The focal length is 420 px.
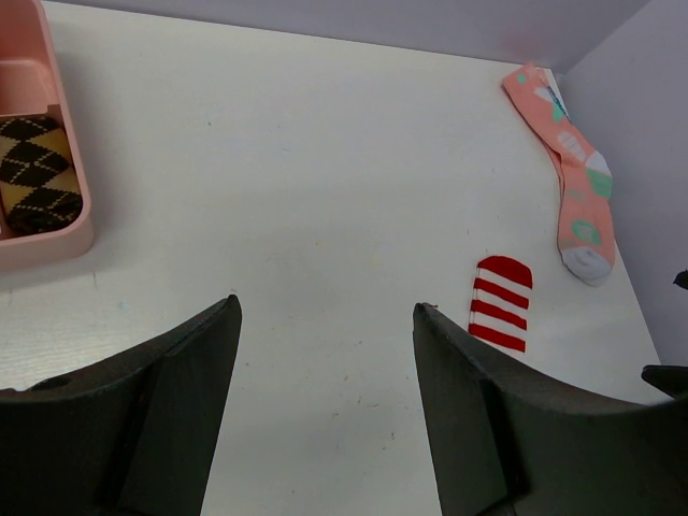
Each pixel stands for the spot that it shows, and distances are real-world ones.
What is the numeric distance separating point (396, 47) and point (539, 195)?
0.31 metres

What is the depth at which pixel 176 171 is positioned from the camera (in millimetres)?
445

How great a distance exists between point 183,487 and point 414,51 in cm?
66.8

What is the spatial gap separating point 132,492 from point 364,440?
1.279 feet

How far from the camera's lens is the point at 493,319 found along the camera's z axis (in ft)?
1.72

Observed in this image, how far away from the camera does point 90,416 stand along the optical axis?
0.204ft

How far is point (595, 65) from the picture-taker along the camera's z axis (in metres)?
0.72

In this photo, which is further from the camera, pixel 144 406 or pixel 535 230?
pixel 535 230

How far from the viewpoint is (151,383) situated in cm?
8.2

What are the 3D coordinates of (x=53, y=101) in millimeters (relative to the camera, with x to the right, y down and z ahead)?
(-286, -157, 411)

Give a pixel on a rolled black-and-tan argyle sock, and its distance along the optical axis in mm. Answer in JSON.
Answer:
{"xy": [33, 171], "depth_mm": 339}

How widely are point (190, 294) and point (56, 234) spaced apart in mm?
129

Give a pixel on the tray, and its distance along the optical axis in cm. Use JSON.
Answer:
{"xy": [80, 238], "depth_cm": 34.5}

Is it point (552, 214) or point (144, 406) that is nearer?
point (144, 406)

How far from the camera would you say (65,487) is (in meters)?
0.06

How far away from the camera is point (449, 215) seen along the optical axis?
56.2cm

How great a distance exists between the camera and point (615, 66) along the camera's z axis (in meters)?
0.69

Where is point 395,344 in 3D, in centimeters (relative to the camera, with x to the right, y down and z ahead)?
(6.0, 9.5, 47.8)

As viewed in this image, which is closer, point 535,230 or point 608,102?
point 535,230
